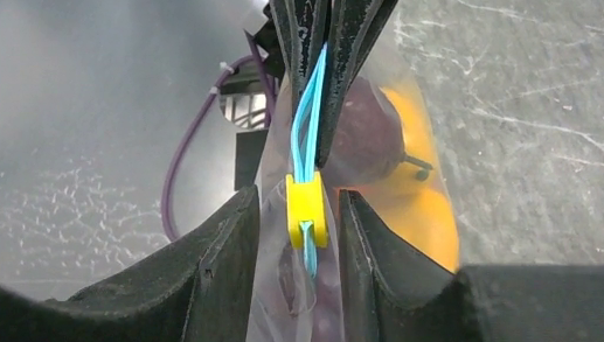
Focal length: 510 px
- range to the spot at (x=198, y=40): 60cm
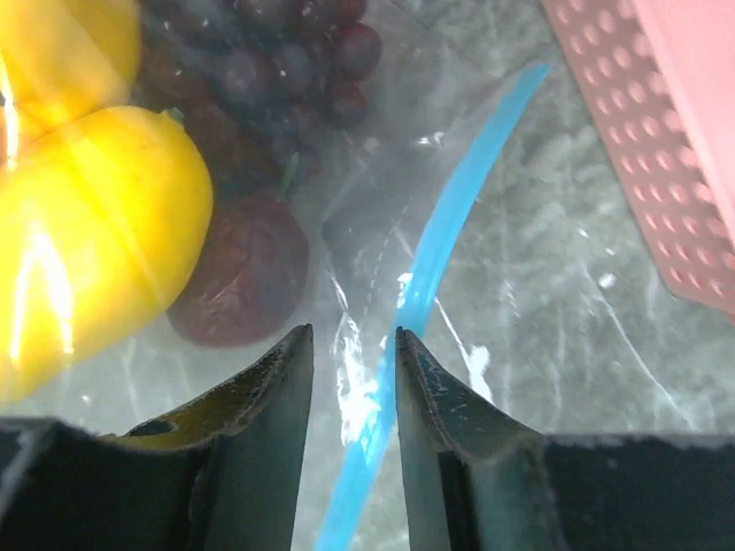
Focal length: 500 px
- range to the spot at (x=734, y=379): 27cm
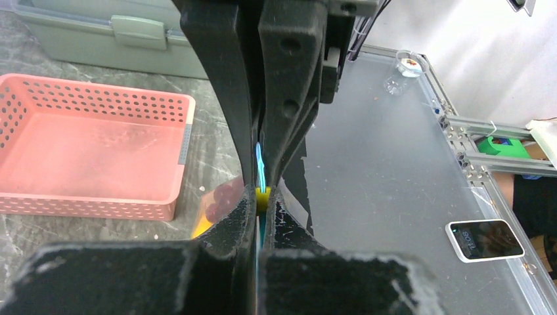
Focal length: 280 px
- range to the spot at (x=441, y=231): 55cm
